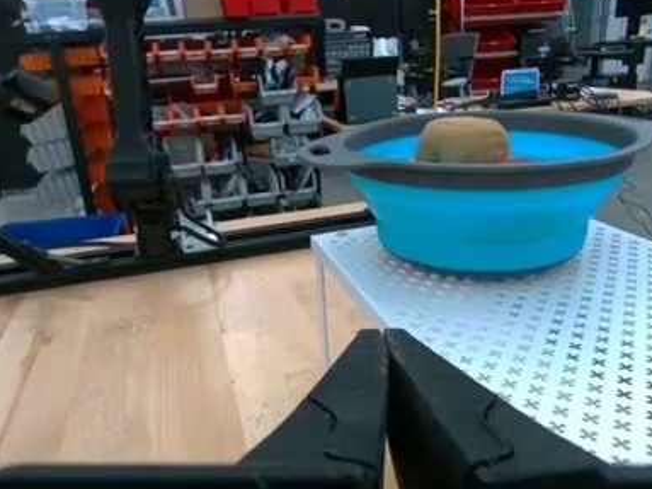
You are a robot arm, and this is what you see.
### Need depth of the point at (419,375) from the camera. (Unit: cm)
It's about 8.2cm away.

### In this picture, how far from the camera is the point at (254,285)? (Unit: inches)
27.4in from the camera.

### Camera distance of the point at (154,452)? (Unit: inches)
16.4in.

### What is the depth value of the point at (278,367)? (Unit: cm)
It's roughly 51.7cm from the lens.

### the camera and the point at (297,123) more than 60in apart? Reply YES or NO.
YES

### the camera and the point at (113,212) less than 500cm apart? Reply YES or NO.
YES

